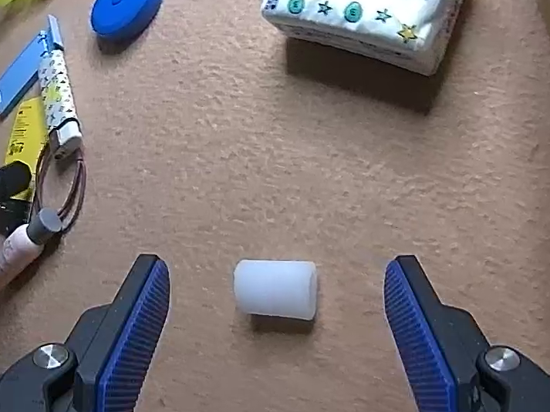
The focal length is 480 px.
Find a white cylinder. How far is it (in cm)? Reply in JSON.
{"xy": [265, 287], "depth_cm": 17.1}
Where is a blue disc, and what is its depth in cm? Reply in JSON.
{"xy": [128, 2], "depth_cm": 26.1}
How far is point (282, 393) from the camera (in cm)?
16.7
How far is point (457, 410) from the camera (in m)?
0.066
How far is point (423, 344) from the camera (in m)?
0.084
